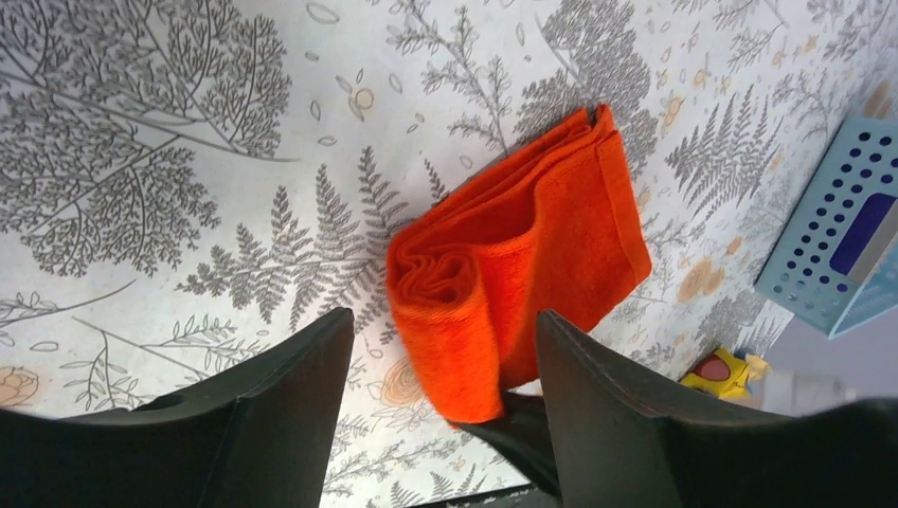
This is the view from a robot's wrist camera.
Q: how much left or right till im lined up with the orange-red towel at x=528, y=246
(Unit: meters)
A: right by 0.040 meters
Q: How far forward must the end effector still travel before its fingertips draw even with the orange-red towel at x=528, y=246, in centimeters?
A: roughly 6.6 centimeters
